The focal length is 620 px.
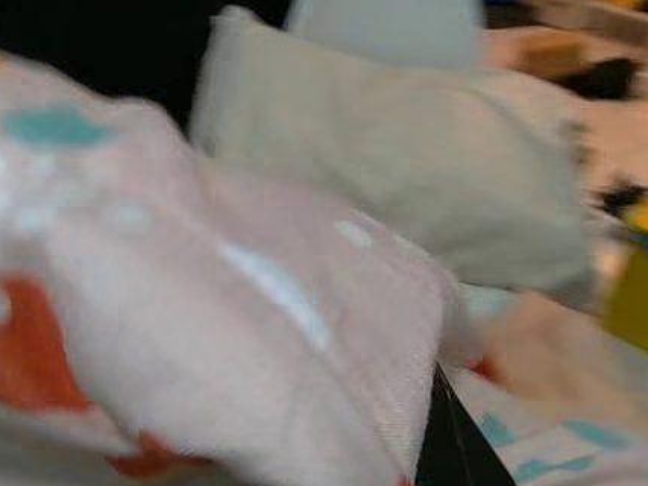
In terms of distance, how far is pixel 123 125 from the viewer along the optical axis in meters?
0.082

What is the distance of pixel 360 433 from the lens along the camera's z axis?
0.199 ft

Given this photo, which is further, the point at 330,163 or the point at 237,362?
the point at 330,163

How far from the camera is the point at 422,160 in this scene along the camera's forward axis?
2.760 feet

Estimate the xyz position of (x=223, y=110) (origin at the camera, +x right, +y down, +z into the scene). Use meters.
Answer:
(-0.146, -0.191, 0.894)

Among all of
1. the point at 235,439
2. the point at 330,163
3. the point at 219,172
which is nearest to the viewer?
the point at 235,439

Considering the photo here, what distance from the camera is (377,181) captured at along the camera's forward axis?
2.743 ft

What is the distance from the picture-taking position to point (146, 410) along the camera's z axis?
60mm

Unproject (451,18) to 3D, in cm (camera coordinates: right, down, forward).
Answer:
(20.0, -35.2, 98.9)

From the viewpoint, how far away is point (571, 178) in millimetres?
844

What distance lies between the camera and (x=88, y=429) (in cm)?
6.6

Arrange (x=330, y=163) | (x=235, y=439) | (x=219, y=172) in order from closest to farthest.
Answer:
1. (x=235, y=439)
2. (x=219, y=172)
3. (x=330, y=163)

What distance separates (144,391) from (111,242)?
16mm

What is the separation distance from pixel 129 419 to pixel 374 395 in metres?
0.026

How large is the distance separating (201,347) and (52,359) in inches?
0.70

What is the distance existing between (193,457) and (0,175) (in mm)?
41

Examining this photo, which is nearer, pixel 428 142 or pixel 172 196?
pixel 172 196

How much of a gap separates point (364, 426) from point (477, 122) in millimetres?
857

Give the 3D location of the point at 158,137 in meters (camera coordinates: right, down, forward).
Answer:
(-0.022, -0.014, 0.082)

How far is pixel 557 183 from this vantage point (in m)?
0.839

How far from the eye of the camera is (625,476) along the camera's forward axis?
101 mm
